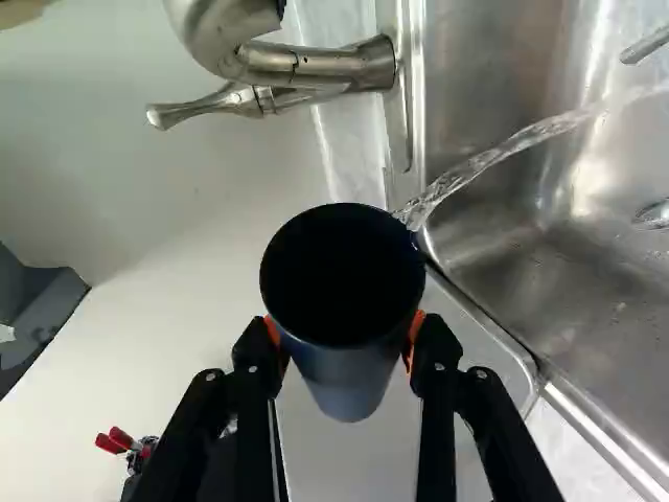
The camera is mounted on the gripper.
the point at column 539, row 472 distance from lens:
80 millimetres.
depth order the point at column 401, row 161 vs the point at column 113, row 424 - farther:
The point at column 113, row 424.
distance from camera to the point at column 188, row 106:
244 millimetres.
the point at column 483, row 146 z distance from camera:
325 millimetres.
